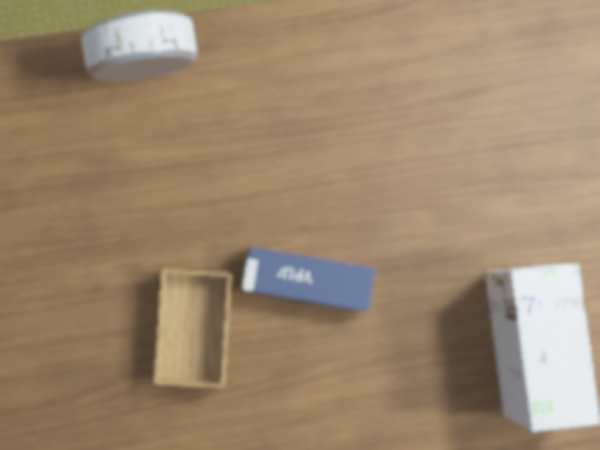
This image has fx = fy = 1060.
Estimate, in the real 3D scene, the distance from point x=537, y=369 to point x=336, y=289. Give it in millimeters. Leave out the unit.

159

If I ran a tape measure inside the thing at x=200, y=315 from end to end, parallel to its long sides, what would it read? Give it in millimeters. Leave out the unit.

83

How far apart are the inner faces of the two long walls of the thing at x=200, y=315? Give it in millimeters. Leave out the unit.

49

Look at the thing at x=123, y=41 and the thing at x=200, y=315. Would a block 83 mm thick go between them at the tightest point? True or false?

true

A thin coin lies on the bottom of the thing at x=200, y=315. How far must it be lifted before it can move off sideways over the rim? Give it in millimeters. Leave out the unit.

24

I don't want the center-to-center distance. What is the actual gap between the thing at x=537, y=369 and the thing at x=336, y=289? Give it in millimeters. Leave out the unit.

91

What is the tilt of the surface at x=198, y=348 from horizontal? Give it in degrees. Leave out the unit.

0

